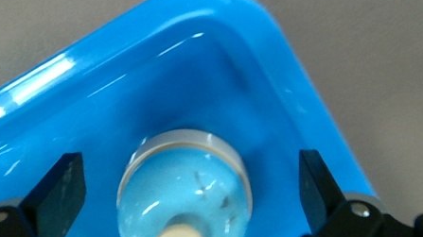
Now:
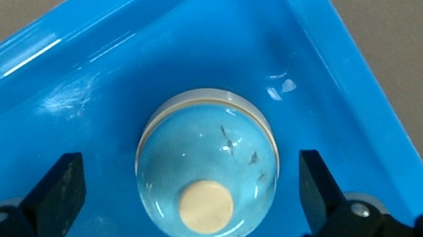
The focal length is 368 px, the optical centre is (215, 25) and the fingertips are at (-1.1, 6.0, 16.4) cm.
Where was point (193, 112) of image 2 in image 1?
[171, 155]
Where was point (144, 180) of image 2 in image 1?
[124, 216]
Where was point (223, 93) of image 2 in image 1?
[199, 134]
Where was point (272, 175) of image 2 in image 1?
[242, 216]
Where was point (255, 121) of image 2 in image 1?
[228, 162]
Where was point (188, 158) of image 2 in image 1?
[165, 200]
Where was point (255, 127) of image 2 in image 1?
[227, 169]
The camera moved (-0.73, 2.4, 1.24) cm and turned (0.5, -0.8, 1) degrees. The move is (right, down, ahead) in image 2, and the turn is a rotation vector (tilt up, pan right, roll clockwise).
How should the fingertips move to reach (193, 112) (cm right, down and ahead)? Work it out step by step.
In image 1: (171, 155)
Lens distortion: small
Corrected for the turn = (171, 155) rotated by (-0.5, 0.8, -1) degrees = (178, 159)
Parallax in y = 159 - 112 = 47 px
Pixels from centre = 159 - 25 = 134 px
Depth = (focal length × move down - pixels from centre × move ahead) / parallax = (368 × 2.4 - 134 × 1.24) / 47 = (883.2 - 166.16) / 47 = 717.04 / 47 = 15.3 cm
Right of the camera = (x - centre x) × depth / focal length = (193 - 215) × 15.3 / 368 = -0.9 cm
Down from the camera = (y - centre y) × depth / focal length = (112 - 25) × 15.3 / 368 = 3.6 cm
From the fingertips = (right, down, depth) - fingertips = (-0.9, 3.6, 15.3) - (-1.1, 6.0, 16.4) = (0.2, -2.4, -1.1) cm
Between the fingers? no
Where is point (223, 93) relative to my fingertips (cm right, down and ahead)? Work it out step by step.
In image 1: (199, 134)
Lens distortion: small
Corrected for the turn = (199, 134) rotated by (-0.5, 0.8, -1) degrees = (206, 138)
Parallax in y = 138 - 93 = 45 px
Pixels from centre = 138 - 25 = 113 px
Depth = (focal length × move down - pixels from centre × move ahead) / parallax = (368 × 2.4 - 113 × 1.24) / 45 = (883.2 - 140.12) / 45 = 743.08 / 45 = 16.5 cm
Right of the camera = (x - centre x) × depth / focal length = (223 - 215) × 16.5 / 368 = 0.4 cm
Down from the camera = (y - centre y) × depth / focal length = (93 - 25) × 16.5 / 368 = 3.0 cm
From the fingertips = (right, down, depth) - fingertips = (0.4, 3.0, 16.5) - (-1.1, 6.0, 16.4) = (1.5, -3.0, 0.1) cm
Between the fingers? no
